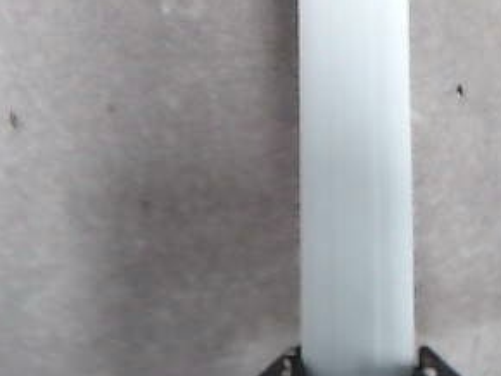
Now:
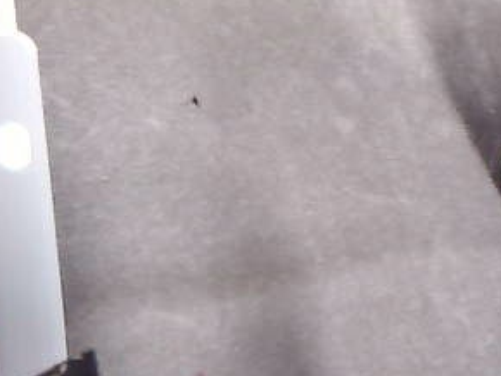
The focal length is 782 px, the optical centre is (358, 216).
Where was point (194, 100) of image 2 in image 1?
[458, 89]
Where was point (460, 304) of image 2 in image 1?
out of view
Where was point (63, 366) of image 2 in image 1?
on the gripper
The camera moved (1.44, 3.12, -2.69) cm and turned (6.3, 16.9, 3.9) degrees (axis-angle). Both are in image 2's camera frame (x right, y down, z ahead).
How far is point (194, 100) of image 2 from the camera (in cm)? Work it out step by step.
In image 1: (458, 89)
Lens distortion: small
Without the rotation = (458, 89) rotated by (-6.3, -16.9, -3.9) degrees = (220, 177)
Shift in y = 177 - 100 = 77 px
Pixels from centre = 177 - 216 = -39 px
Depth = (focal length * move down - pixels from centre * move ahead) / shift = (782 * 3.12 - (-39) * (-2.69)) / 77 = (2439.84 - 104.91) / 77 = 2334.93 / 77 = 30.3 cm
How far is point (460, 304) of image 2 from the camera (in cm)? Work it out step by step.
In image 1: out of view, so can't triangulate
Depth: about 31.3 cm
